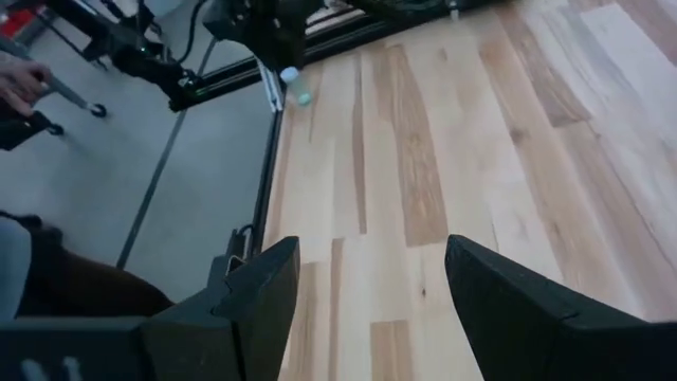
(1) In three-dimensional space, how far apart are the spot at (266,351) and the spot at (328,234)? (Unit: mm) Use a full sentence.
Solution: The distance separating the spot at (266,351) and the spot at (328,234) is roughly 344 mm.
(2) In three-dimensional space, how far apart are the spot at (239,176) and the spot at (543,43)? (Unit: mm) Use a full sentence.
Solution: The distance separating the spot at (239,176) and the spot at (543,43) is roughly 1646 mm.
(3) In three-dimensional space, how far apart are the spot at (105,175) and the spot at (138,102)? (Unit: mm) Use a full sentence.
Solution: The distance separating the spot at (105,175) and the spot at (138,102) is roughly 815 mm.
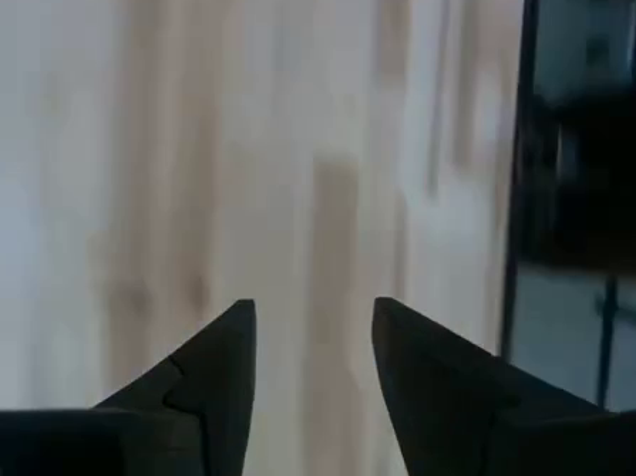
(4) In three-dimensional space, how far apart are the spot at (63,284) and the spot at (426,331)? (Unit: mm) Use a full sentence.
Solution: The distance separating the spot at (63,284) and the spot at (426,331) is roughly 308 mm.
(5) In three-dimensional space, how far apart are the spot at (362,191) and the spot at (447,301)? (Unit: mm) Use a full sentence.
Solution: The distance separating the spot at (362,191) and the spot at (447,301) is roughly 149 mm.
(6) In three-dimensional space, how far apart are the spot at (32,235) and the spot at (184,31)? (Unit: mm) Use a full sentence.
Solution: The distance separating the spot at (32,235) and the spot at (184,31) is roughly 190 mm.
